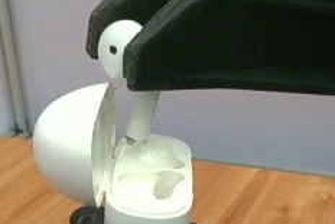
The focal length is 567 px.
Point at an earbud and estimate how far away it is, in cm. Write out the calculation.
Pixel: (121, 43)
Edge pixels: (105, 72), (125, 20)
Size in the image = sqrt((125 - 105)^2 + (72 - 20)^2) = 56 px
Physical size: about 1.4 cm
Depth = focal length * physical size / size in the image = 567 * 1.4 / 56 = 14.2 cm
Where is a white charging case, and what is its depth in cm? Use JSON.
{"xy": [148, 205], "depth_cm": 12.4}
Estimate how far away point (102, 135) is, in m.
0.134
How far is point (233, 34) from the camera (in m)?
0.144
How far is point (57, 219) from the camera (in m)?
0.681
